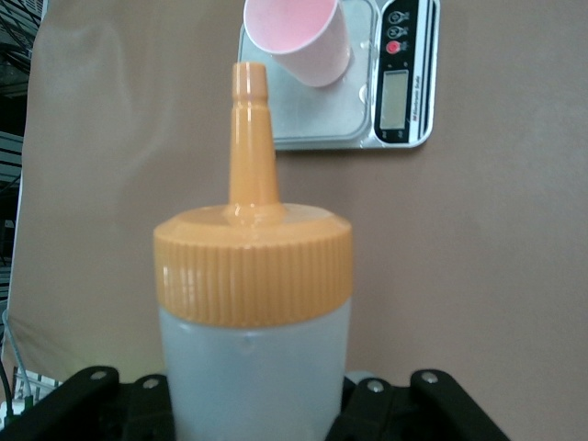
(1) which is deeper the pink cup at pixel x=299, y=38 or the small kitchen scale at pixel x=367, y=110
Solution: The small kitchen scale sits farther back.
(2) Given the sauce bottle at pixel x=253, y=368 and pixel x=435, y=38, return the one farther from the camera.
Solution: It would be pixel x=435, y=38.
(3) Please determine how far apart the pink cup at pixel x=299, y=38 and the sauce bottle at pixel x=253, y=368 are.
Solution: Roughly 9.8 inches in a straight line.
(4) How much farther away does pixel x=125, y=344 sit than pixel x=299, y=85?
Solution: by 4.5 inches
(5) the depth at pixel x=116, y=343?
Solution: 18.4 inches.
